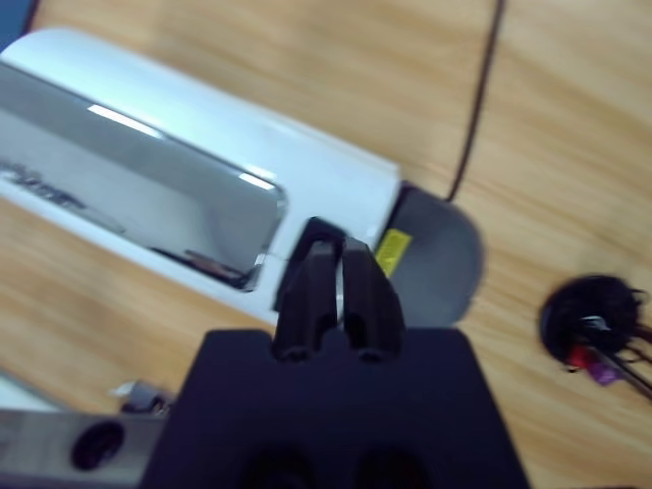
Which has the larger distance to the camera, the silver top lever @ <132, 195> or the black capsule stand @ <590, 317>?
the black capsule stand
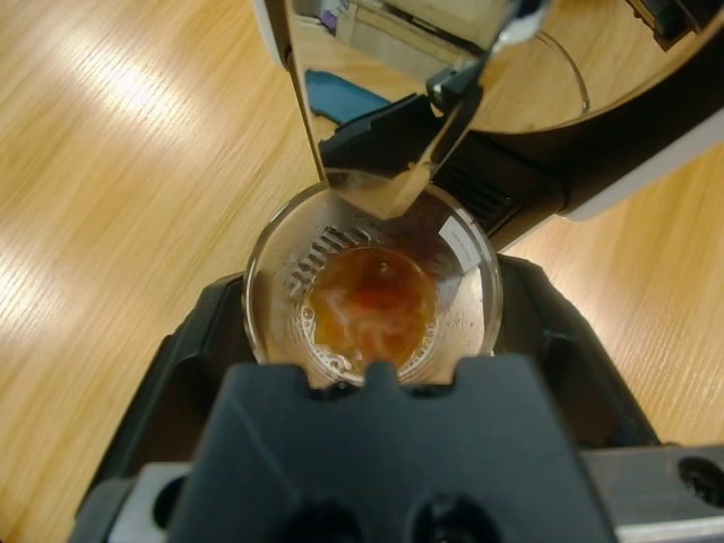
Which has the larger distance to the camera, the spot at <195, 235> or the spot at <467, 479>?
the spot at <195, 235>
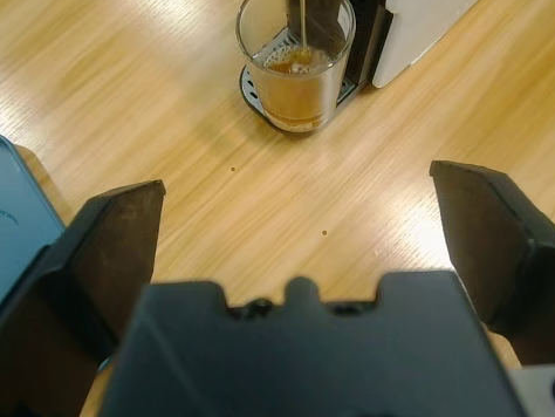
Which has the larger distance to the camera, the coffee @ <293, 77> or the spot at <122, 56>?
the spot at <122, 56>
